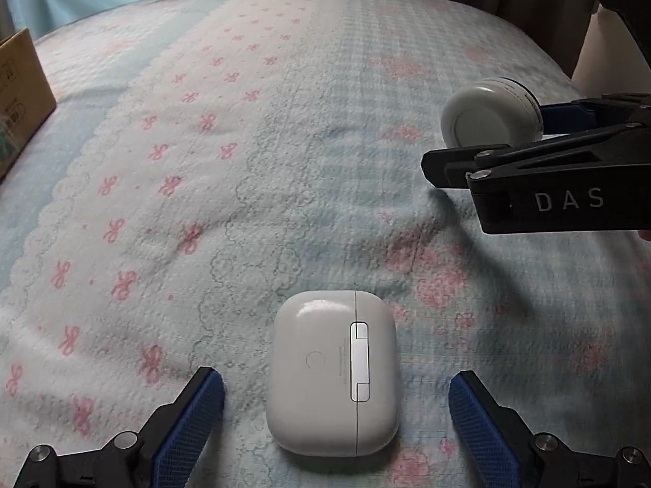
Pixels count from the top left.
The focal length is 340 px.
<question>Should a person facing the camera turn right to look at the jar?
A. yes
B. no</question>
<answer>B</answer>
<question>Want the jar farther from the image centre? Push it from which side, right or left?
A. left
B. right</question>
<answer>A</answer>
